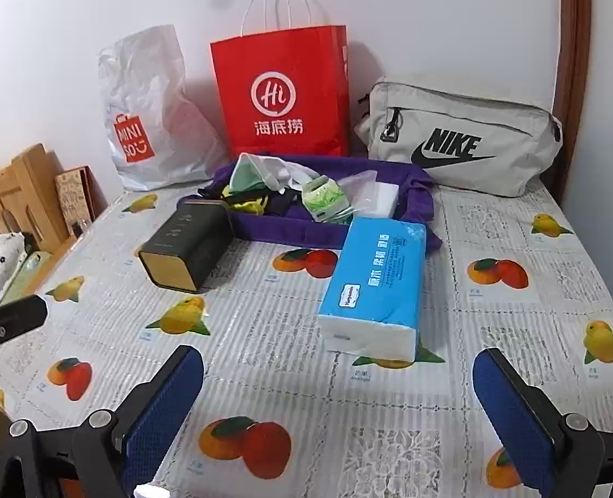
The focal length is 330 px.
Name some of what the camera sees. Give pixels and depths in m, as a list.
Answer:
- purple fabric tray (289, 229): 0.444 m
- grey Nike pouch (462, 137): 0.487 m
- white Miniso plastic bag (143, 115): 0.524 m
- red paper bag (283, 88): 0.539 m
- blue tissue pack (375, 285): 0.299 m
- dark tin box (186, 248): 0.379 m

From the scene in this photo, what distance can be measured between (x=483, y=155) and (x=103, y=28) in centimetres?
92.1

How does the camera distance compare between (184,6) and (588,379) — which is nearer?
(588,379)

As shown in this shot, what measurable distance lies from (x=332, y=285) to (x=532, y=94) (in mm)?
650

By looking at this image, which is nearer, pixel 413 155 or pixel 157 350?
pixel 157 350

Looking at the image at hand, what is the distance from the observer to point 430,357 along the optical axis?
0.293 m

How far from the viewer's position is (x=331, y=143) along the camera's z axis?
0.588 m

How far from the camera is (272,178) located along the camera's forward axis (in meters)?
0.539

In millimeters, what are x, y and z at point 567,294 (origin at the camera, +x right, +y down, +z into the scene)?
(323, 56, 319)

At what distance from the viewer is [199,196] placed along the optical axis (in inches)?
20.04

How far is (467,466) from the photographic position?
202 mm

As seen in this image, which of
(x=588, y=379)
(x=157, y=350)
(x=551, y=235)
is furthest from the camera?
(x=551, y=235)

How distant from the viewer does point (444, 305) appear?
1.122 feet

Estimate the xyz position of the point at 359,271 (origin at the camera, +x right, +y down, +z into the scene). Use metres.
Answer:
(0.051, 0.022, 0.317)

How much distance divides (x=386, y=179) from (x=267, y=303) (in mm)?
312

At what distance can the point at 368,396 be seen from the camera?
10.64 inches

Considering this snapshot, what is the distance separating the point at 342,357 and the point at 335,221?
0.211m

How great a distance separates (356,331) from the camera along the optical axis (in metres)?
0.286
